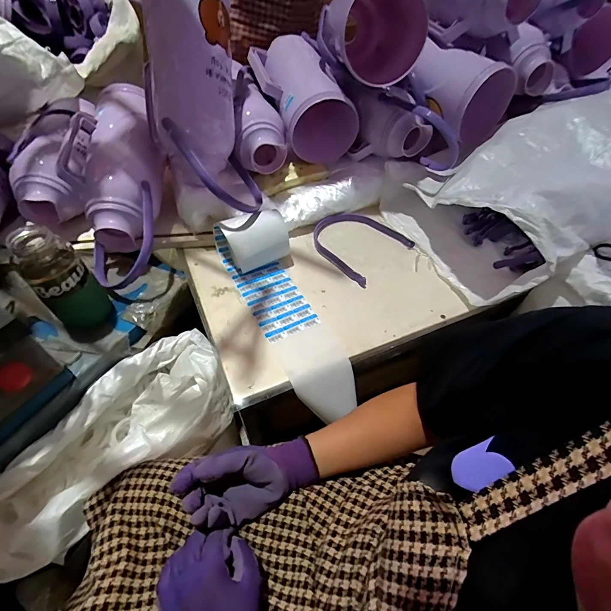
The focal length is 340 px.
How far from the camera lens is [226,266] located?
0.71 m

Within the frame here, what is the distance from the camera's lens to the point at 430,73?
1233 millimetres

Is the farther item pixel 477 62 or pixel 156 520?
pixel 477 62

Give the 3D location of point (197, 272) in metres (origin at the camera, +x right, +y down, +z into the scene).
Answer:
(-0.220, -0.067, 0.690)

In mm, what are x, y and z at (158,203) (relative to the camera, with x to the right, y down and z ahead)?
(-296, -205, 678)

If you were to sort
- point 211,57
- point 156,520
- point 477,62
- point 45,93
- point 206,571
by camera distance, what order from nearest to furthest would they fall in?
point 206,571 < point 156,520 < point 211,57 < point 45,93 < point 477,62

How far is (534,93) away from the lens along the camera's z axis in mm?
1159

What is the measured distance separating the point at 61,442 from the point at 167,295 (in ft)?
0.98

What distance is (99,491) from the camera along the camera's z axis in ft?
1.57

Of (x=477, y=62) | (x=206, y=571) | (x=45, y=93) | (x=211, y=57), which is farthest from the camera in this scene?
(x=477, y=62)

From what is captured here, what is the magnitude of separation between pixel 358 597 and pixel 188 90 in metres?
0.77

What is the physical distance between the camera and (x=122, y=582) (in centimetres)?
37.4

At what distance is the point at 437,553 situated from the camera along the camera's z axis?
9.74 inches

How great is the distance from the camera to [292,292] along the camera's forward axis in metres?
0.67

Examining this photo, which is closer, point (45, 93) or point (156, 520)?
point (156, 520)

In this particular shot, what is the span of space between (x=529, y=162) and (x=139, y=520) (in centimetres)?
101.9

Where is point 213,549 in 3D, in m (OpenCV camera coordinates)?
(-0.101, 0.267, 0.368)

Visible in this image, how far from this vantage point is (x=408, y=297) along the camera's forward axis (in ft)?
2.26

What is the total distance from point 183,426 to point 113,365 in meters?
0.18

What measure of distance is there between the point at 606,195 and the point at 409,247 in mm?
359

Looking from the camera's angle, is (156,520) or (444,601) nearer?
(444,601)

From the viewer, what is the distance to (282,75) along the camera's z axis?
0.81m

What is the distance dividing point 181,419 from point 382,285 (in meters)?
0.46
